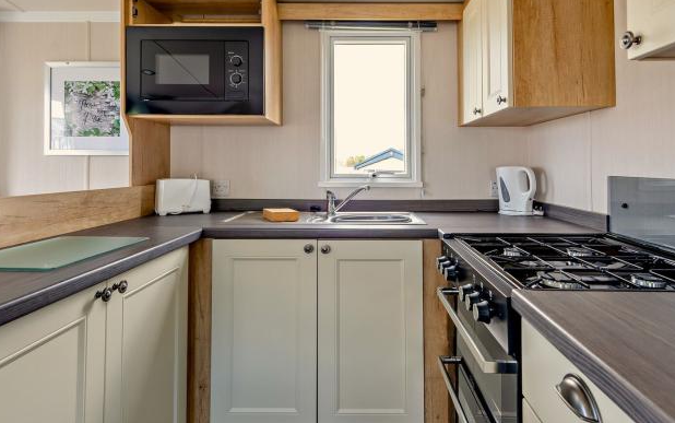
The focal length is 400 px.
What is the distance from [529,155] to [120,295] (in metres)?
2.13

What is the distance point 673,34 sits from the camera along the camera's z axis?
775mm

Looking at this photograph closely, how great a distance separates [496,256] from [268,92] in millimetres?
1352

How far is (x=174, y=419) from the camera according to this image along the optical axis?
158cm

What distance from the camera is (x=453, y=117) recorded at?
233 cm

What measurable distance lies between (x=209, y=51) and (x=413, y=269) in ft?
4.66

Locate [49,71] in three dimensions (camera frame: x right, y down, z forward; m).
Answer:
(-1.72, -0.84, 2.38)

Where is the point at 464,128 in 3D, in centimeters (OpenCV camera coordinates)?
(74, -49, 233)

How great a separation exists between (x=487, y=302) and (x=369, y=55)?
1772 millimetres

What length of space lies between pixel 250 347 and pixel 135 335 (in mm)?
535

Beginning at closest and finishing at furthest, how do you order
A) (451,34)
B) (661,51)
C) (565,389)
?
(565,389) → (661,51) → (451,34)

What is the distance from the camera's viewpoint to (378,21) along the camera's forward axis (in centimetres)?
227

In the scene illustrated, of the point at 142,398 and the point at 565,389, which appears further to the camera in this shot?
the point at 142,398

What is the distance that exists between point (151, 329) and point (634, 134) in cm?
183

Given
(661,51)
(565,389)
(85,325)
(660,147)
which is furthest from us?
(660,147)

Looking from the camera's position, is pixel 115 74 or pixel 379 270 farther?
pixel 115 74

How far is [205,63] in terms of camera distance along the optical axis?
1.96 meters

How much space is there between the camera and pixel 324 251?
5.58 feet

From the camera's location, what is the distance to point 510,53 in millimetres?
1605

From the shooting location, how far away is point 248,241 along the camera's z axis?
67.6 inches

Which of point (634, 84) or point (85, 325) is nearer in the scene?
point (85, 325)

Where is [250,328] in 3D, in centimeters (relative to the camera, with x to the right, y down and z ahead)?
(-37, 49, 172)

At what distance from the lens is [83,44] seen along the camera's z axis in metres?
2.39
